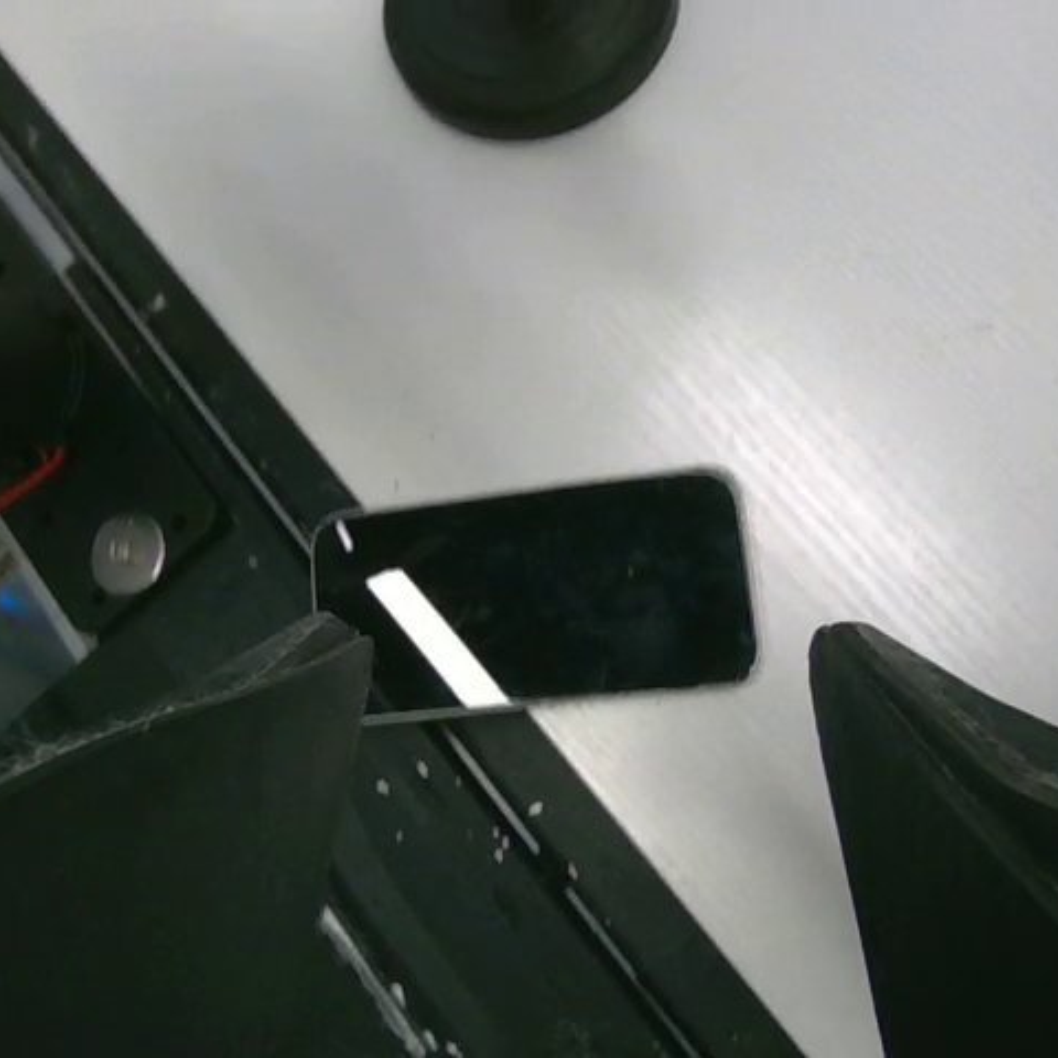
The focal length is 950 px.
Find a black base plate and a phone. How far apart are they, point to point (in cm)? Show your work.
Black base plate: at (516, 67), depth ~ 34.6 cm
Phone: at (554, 594), depth ~ 31.2 cm
Difference across the image ~ 19.0 cm
Depth difference = 34.6 - 31.2 = 3.4 cm
Total distance = sqrt(difference across the image**2 + depth difference**2) = sqrt(19.0**2 + 3.4**2) = 19.3 cm
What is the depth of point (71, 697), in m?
0.343
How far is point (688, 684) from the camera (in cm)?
29.8
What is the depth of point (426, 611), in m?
0.320
